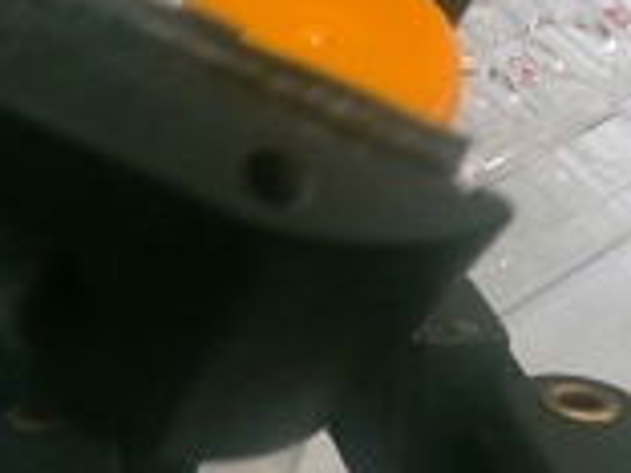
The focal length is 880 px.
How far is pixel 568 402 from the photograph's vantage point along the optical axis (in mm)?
88

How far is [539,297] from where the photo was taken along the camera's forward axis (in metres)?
0.223

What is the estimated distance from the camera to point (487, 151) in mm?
157

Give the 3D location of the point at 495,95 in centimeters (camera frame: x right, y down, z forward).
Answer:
(3.1, -2.5, 16.5)

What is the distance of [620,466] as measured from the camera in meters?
0.078

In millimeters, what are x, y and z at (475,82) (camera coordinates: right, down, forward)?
(28, -28, 167)

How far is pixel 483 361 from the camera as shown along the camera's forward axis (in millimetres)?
90

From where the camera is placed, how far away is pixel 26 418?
82 millimetres

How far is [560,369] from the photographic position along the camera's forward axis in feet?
0.693

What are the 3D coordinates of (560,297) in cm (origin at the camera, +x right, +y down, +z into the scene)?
(5.8, 1.5, 22.3)

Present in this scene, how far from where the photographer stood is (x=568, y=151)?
0.811 ft

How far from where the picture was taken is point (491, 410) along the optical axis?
9.0cm
